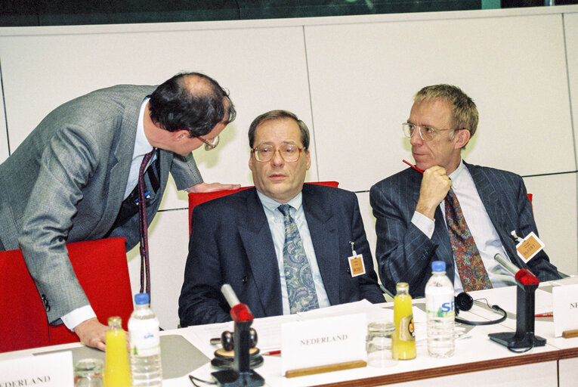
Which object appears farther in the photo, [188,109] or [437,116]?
[437,116]

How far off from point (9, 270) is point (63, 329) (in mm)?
283

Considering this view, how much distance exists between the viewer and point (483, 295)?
2.11 meters

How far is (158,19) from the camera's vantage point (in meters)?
3.45

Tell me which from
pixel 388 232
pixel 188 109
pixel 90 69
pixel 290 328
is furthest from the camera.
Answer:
pixel 90 69

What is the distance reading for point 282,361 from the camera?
145 cm

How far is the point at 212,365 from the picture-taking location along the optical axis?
1526 millimetres

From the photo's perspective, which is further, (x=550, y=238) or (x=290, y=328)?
(x=550, y=238)

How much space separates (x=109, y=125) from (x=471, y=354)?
57.9 inches

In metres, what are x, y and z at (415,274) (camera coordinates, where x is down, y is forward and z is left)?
(0.34, 2.44, -0.53)

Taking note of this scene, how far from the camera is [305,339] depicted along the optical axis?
57.3 inches

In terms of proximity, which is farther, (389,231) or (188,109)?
(389,231)

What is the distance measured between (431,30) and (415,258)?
71.3 inches

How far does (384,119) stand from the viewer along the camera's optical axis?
360cm

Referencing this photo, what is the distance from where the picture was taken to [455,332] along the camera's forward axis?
1.72 meters

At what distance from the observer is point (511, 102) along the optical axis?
373 cm

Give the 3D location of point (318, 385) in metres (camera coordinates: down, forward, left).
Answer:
(0.46, 1.39, -0.07)

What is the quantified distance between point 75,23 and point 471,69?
2.41m

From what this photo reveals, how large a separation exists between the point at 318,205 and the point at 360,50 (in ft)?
4.70

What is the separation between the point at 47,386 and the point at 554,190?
11.0ft

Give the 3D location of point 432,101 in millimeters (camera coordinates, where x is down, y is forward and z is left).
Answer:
(-431, 2740, -675)

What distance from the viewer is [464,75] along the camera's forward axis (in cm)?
369

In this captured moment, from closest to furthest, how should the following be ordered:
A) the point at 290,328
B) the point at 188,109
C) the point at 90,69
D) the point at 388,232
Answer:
the point at 290,328, the point at 188,109, the point at 388,232, the point at 90,69
